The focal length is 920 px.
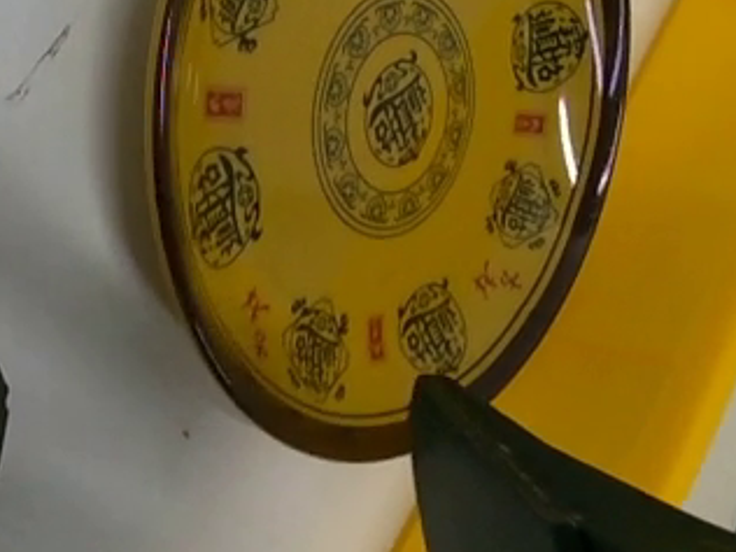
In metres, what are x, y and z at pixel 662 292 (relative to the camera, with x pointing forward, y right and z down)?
(0.242, 0.073, 0.004)

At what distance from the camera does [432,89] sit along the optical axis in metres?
0.211

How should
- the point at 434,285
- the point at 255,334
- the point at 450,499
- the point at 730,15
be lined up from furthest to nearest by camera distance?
the point at 730,15
the point at 434,285
the point at 255,334
the point at 450,499

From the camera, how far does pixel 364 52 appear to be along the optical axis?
192mm

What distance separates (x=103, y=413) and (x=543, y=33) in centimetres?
14.3

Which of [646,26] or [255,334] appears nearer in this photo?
[255,334]

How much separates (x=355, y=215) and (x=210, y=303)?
0.049 metres

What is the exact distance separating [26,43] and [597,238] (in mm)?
173

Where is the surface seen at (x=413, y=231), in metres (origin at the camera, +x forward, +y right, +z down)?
(0.217, 0.010, -0.010)

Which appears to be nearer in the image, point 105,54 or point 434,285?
point 105,54

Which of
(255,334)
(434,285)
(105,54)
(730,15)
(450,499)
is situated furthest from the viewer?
(730,15)

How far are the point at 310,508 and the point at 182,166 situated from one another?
9.6cm

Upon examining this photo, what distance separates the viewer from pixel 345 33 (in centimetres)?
18.7

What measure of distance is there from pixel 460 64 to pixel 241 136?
0.068 m

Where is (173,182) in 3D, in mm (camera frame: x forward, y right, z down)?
(148, -32, -15)

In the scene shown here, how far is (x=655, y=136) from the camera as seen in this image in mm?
271

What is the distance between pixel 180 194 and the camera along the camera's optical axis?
15.2 cm

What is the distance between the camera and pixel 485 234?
23.8 centimetres

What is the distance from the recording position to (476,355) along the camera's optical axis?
232mm

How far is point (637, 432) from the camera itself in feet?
0.731

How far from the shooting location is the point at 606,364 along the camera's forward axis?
0.240 m
